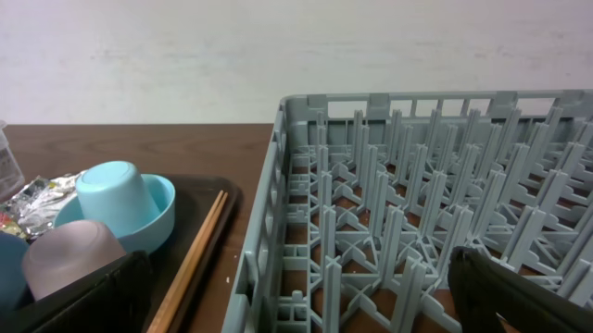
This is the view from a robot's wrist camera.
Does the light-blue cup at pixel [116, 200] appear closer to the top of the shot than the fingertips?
Yes.
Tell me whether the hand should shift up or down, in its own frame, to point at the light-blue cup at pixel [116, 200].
You'd move down.
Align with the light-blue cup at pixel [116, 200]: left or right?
I'm going with left.
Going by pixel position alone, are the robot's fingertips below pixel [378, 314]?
No.
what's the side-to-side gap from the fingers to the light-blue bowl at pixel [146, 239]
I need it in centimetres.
My estimate is 15.2 centimetres left.
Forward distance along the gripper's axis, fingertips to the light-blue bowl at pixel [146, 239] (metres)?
Estimated 0.175 metres.
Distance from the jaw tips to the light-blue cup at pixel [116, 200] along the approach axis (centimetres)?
Around 17.8 centimetres forward.
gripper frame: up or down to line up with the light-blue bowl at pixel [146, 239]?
Go down.
